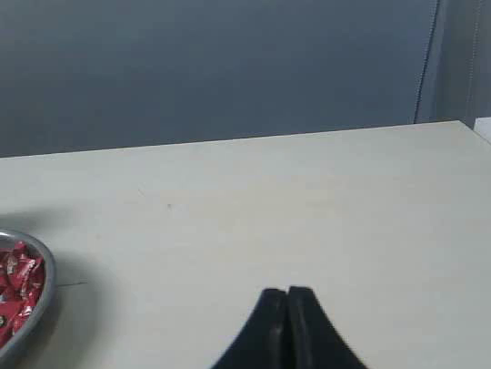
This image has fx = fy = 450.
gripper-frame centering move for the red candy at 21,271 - left: 22.5 centimetres and down: 11.9 centimetres
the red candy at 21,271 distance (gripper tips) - 35.1 centimetres
